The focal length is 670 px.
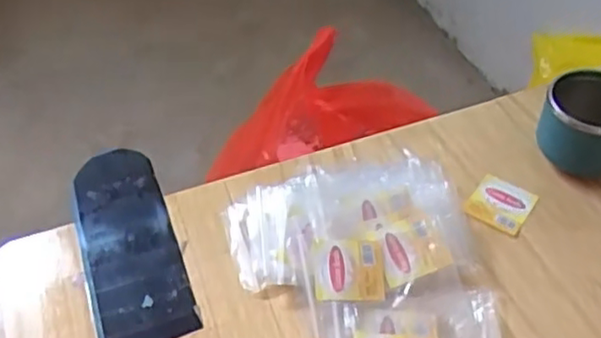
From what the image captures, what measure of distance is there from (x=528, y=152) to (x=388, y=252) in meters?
0.152

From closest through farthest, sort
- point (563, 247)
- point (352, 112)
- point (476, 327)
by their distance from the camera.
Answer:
point (476, 327), point (563, 247), point (352, 112)

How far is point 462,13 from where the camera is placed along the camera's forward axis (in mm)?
1461

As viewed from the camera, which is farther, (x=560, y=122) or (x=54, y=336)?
(x=560, y=122)

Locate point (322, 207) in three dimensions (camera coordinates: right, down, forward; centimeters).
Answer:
(1.5, 2.5, 44.4)

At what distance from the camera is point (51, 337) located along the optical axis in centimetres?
40.6

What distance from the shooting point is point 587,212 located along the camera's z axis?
0.467 metres

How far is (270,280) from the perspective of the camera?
42.0 cm

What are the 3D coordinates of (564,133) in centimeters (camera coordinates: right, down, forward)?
(18.6, -2.5, 47.1)

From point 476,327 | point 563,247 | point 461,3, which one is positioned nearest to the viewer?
point 476,327

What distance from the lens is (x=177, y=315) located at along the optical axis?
413mm

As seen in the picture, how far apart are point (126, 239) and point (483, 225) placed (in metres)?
0.241

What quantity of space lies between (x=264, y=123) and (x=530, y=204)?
40.2 cm

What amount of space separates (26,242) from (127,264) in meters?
0.075

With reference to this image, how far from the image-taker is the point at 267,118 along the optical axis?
0.791 metres

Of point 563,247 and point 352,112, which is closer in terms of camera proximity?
point 563,247

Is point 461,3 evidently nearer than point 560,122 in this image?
No

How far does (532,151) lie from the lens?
50.0 centimetres

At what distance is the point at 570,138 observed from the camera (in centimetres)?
46.8

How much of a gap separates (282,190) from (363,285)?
0.286ft

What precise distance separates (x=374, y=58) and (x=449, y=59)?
181 mm

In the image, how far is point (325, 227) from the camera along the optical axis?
1.426 ft

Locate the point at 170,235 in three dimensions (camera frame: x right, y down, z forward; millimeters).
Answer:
(-89, 45, 463)
